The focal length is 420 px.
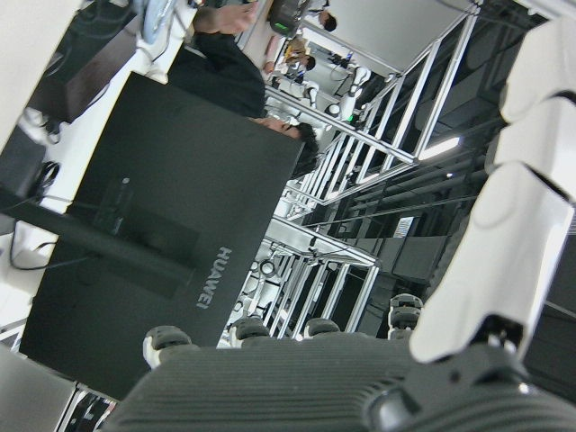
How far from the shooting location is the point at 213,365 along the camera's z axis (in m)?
0.094

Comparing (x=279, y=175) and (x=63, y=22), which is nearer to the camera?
(x=63, y=22)

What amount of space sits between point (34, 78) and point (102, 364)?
18.21 inches

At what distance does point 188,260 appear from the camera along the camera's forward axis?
683mm

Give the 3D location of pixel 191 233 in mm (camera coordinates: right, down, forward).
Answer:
(-160, 24, 683)

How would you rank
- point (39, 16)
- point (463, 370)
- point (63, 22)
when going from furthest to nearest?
1. point (63, 22)
2. point (39, 16)
3. point (463, 370)

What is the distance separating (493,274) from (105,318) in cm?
71.9

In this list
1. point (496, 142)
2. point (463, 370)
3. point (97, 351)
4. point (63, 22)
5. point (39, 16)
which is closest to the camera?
point (463, 370)

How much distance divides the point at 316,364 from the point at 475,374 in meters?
0.034

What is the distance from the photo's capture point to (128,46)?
71.9 cm

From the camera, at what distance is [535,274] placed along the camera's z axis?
87 mm

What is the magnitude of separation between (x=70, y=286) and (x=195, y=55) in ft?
3.440

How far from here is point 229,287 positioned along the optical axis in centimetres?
68.4

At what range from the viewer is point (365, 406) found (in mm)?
85

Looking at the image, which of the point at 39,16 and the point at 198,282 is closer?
the point at 39,16

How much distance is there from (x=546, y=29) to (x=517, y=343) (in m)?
0.091

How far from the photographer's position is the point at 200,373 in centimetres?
9.2

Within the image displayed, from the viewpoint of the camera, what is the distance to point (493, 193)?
0.096 metres

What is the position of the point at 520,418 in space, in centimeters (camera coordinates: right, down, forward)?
(4.2, 3.6, 7.5)

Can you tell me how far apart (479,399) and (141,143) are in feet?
2.280

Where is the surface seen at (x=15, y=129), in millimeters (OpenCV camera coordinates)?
(-375, -123, 570)

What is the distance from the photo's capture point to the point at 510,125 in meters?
0.108

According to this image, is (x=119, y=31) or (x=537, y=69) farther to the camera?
(x=119, y=31)
